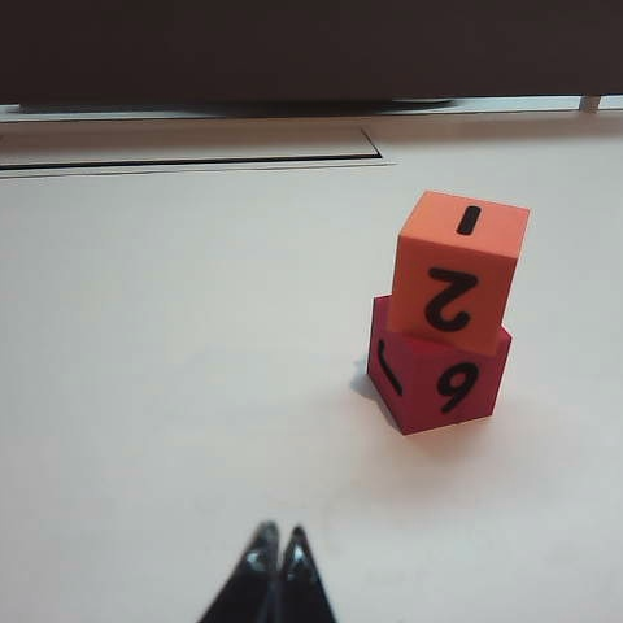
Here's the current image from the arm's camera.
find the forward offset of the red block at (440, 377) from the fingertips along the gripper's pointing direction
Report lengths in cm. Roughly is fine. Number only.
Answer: 16
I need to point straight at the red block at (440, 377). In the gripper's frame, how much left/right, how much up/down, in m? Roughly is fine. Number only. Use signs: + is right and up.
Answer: [0.05, -0.08]
